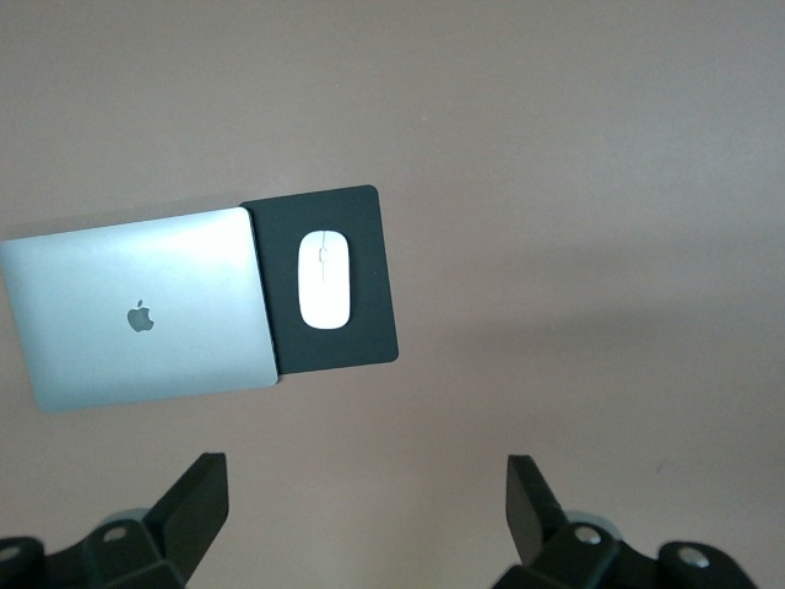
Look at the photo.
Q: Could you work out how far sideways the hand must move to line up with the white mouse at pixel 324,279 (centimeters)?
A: left by 7.2
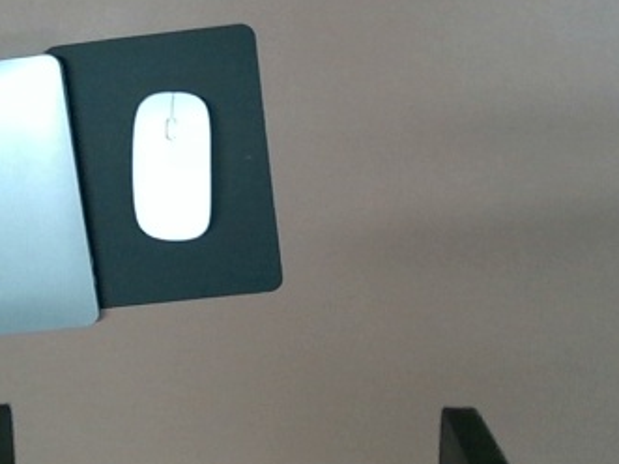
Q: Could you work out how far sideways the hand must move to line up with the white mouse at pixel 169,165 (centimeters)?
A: left by 6.7
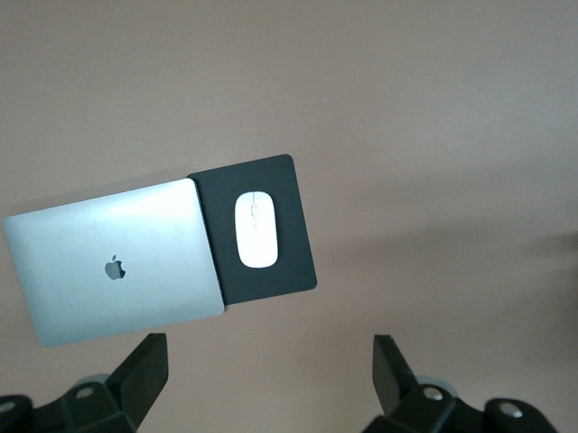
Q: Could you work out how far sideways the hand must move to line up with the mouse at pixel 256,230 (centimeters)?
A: left by 4.2
